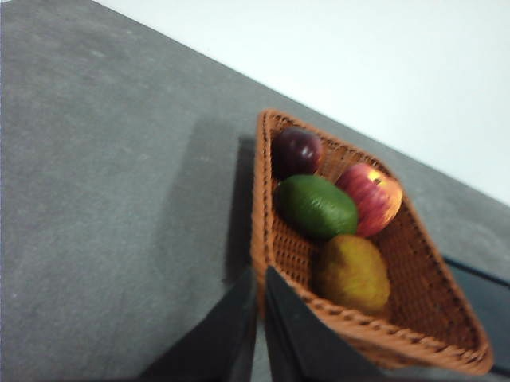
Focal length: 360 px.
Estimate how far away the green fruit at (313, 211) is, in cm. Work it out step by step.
Actual size: about 5.7 cm
Edge pixels: (299, 232), (333, 184)
Size in pixels = sqrt((333 - 299)^2 + (232 - 184)^2) = 59 px
Distance from the camera = focal length * actual size / size in pixels = 360 * 5.7 / 59 = 34.8 cm
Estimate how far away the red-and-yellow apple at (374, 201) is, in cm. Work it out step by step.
Actual size: about 7.1 cm
Edge pixels: (359, 163), (385, 226)
Size in pixels = sqrt((385 - 359)^2 + (226 - 163)^2) = 68 px
Distance from the camera = focal length * actual size / size in pixels = 360 * 7.1 / 68 = 37.6 cm
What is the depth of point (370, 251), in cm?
30.1
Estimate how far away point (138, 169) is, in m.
0.33
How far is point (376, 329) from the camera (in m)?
0.23
